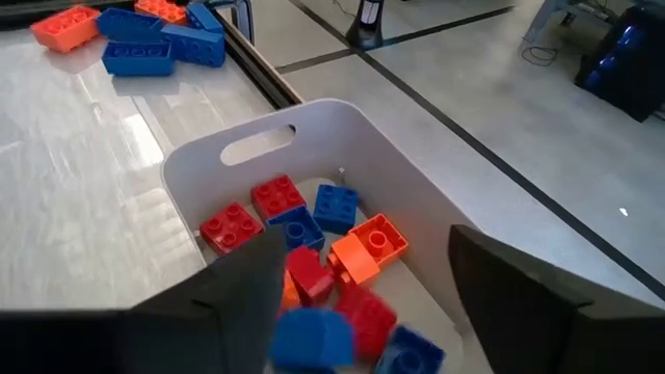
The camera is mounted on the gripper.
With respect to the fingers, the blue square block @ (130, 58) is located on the left.
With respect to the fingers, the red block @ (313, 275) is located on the left.
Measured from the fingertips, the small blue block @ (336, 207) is 147 millimetres away.
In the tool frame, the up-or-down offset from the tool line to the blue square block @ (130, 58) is 58 millimetres up.
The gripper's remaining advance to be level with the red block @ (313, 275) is 80 millimetres.
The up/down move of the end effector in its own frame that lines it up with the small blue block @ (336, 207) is 50 millimetres down.
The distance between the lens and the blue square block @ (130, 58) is 344 millimetres.
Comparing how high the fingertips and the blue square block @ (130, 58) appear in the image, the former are lower.
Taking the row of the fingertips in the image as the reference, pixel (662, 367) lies below it.
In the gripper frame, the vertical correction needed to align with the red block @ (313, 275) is 70 millimetres down.
